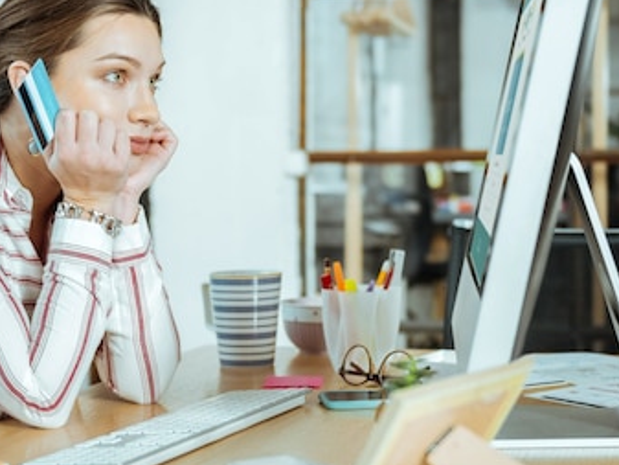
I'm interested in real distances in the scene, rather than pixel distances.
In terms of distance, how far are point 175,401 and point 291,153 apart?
1725 millimetres

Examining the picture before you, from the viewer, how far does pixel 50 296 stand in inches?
49.9

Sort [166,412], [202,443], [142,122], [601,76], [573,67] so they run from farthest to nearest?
[601,76] → [142,122] → [166,412] → [202,443] → [573,67]

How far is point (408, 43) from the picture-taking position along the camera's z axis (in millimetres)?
2928

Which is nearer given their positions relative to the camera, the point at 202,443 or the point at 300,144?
the point at 202,443

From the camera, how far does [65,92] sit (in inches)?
57.1

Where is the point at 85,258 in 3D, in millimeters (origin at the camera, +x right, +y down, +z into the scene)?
(-262, 30, 1304)

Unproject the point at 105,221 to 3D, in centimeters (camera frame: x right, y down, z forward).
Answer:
(-25, -1, 135)

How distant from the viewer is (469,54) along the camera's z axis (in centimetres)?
289

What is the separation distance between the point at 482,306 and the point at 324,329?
0.63 m

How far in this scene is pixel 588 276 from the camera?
178cm

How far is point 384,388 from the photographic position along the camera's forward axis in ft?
3.98

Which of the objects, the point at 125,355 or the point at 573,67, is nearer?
the point at 573,67

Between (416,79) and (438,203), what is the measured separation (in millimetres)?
328

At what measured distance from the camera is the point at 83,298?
49.9 inches

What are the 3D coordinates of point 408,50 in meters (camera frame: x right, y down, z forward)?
(0.26, -0.48, 2.93)

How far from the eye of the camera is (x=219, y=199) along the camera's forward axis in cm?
300

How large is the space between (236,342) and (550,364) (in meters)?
0.41

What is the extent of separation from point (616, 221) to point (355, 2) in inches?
35.0

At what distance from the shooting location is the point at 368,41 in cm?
297

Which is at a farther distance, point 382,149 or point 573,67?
point 382,149

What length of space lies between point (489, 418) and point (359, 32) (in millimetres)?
2302

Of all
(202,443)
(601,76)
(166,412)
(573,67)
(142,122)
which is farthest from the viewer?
(601,76)
